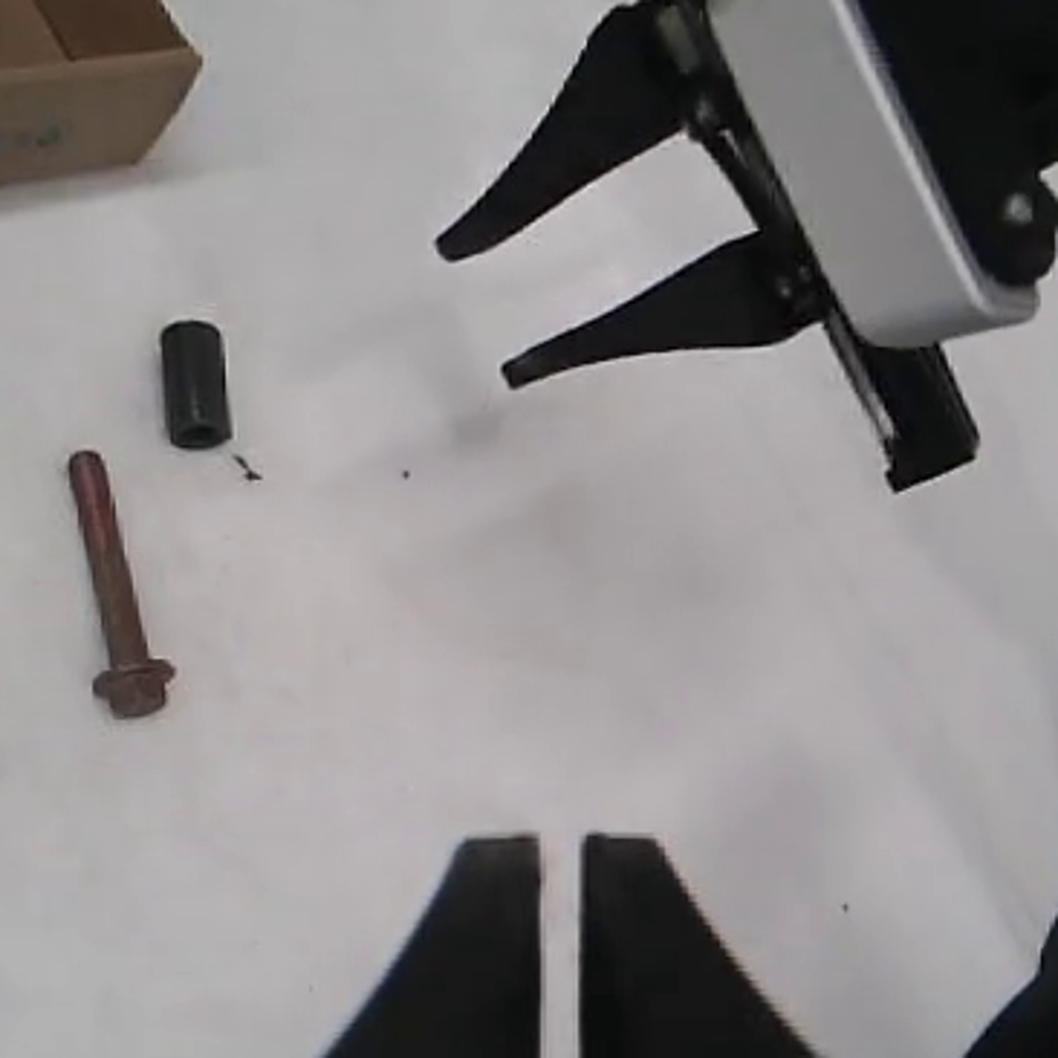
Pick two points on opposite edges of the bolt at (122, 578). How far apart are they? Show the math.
Physical span ≈ 6.0 cm
Edges: (114, 501), (138, 719)
Span in pixels = √((138 - 114)² + (719 - 501)²) = 219 px
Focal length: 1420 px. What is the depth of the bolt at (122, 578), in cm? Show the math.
Depth = focal length × physical span / span in pixels = 1420 × 6.0 / 219 = 38.9 cm
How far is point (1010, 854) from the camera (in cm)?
56.5
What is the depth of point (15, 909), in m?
0.334
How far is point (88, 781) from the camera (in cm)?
35.5
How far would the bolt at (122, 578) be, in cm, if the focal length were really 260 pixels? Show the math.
Depth = focal length × physical span / span in pixels = 260 × 6.0 / 219 = 7.1 cm
